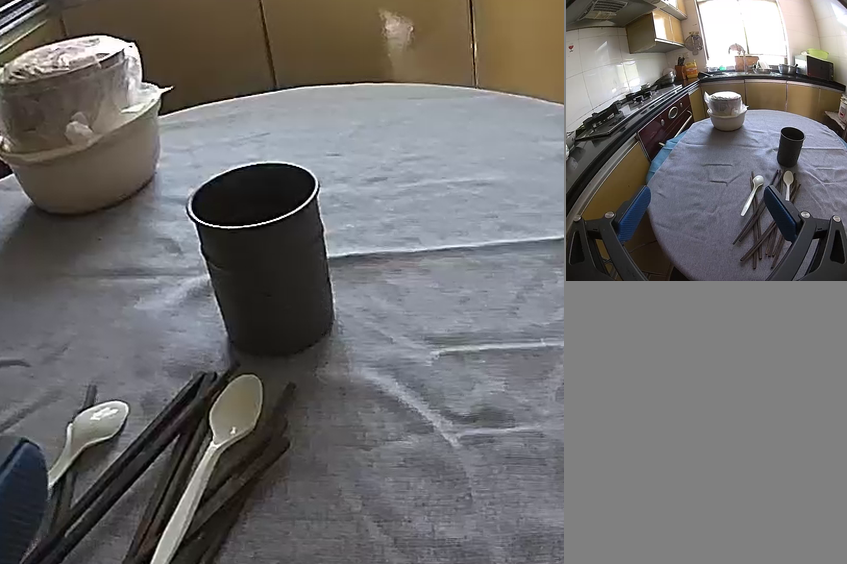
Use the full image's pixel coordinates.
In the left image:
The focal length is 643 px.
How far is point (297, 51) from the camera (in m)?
1.266
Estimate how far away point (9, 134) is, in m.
0.570
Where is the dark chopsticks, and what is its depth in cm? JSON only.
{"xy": [129, 551], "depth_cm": 29.7}
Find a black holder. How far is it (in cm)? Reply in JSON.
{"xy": [264, 259], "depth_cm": 36.8}
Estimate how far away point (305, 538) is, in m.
0.297
